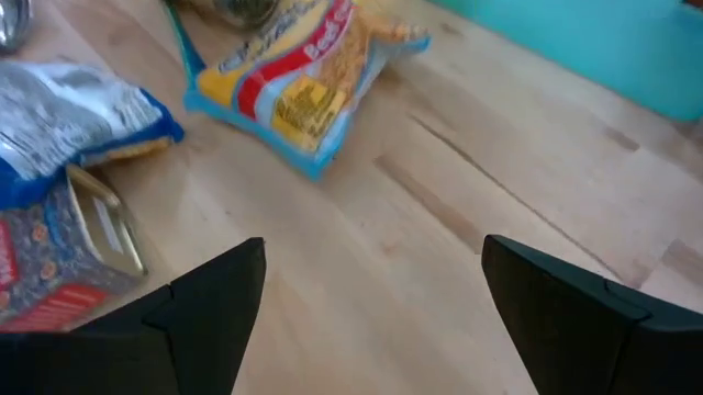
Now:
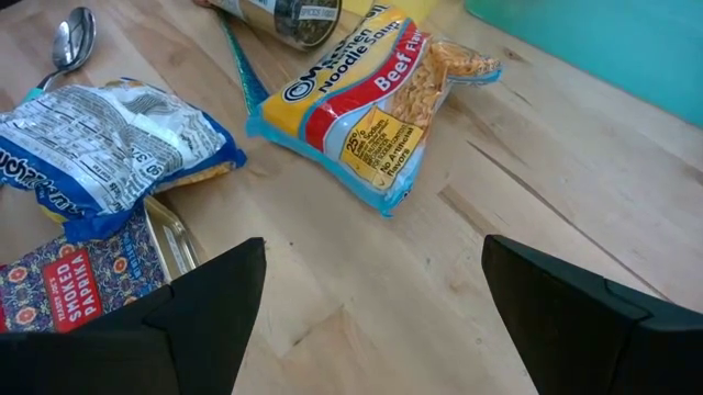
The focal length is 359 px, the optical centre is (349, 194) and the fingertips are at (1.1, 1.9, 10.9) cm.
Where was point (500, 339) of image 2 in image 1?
[431, 299]
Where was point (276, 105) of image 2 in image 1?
[210, 77]
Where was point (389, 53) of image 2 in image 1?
[318, 22]
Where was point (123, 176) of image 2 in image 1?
[45, 145]
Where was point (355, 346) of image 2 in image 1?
[290, 311]
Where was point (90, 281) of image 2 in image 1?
[8, 250]
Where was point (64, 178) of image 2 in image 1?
out of view
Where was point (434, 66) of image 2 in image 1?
[360, 33]
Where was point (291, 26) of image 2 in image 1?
[228, 1]
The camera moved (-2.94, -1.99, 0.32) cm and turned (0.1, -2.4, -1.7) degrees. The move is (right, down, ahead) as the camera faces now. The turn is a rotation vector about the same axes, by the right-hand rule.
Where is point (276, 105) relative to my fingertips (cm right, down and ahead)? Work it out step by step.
In image 1: (210, 77)
Lens distortion: small
Corrected for the turn = (210, 77) rotated by (-0.1, 2.4, 1.7) degrees = (231, 76)
Parallax in x = 231 - 276 = -45 px
Pixels from centre = 231 - 349 = -118 px
Depth = (focal length × move right - pixels from centre × move ahead) / parallax = (359 × (-2.94) - (-118) × 0.32) / (-45) = (-1055.46 - (-37.76)) / (-45) = -1017.7 / (-45) = 22.6 cm
Right of the camera = (x - centre x) × depth / focal length = (276 - 349) × 22.6 / 359 = -4.6 cm
Down from the camera = (y - centre y) × depth / focal length = (105 - 194) × 22.6 / 359 = -5.6 cm
From the fingertips = (right, down, depth) - fingertips = (-4.6, -5.6, 22.6) - (1.1, 1.9, 10.9) = (-5.7, -7.5, 11.7) cm
Between the fingers? no
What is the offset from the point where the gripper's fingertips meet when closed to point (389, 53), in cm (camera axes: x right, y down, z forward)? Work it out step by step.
In image 1: (318, 22)
Lens distortion: small
Corrected for the turn = (318, 22) rotated by (-0.1, 2.4, 1.7) degrees = (338, 23)
Parallax in x = 338 - 389 = -51 px
Pixels from centre = 338 - 349 = -11 px
Depth = (focal length × move right - pixels from centre × move ahead) / parallax = (359 × (-2.94) - (-11) × 0.32) / (-51) = (-1055.46 - (-3.52)) / (-51) = -1051.94 / (-51) = 20.6 cm
Right of the camera = (x - centre x) × depth / focal length = (389 - 349) × 20.6 / 359 = 2.3 cm
Down from the camera = (y - centre y) × depth / focal length = (53 - 194) × 20.6 / 359 = -8.1 cm
From the fingertips = (right, down, depth) - fingertips = (2.3, -8.1, 20.6) - (1.1, 1.9, 10.9) = (1.2, -10.0, 9.7) cm
Between the fingers? no
